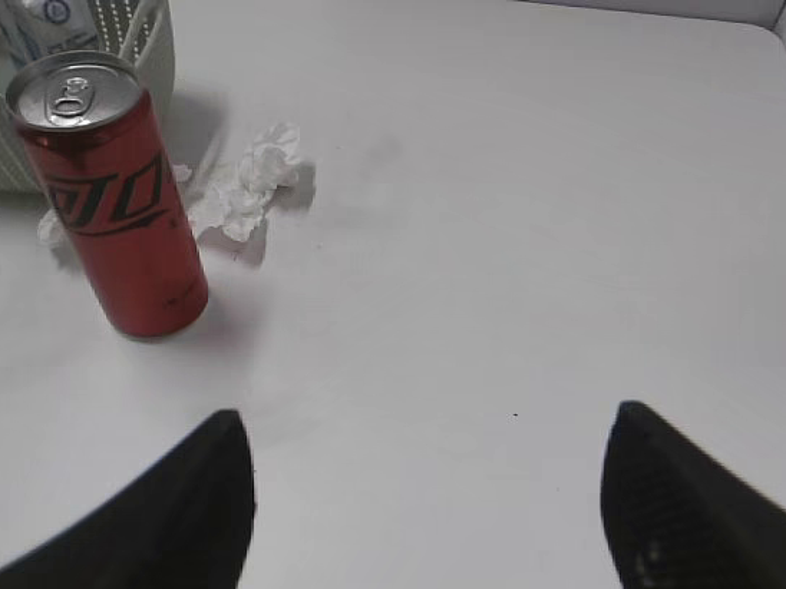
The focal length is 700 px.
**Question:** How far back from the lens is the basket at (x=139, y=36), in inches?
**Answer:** Its depth is about 17.8 inches.

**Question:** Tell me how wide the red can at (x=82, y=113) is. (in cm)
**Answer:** About 5.2 centimeters.

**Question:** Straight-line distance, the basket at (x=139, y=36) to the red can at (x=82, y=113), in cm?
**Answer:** About 20.2 centimeters.

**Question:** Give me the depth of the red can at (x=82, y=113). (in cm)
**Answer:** Looks like 28.2 centimeters.

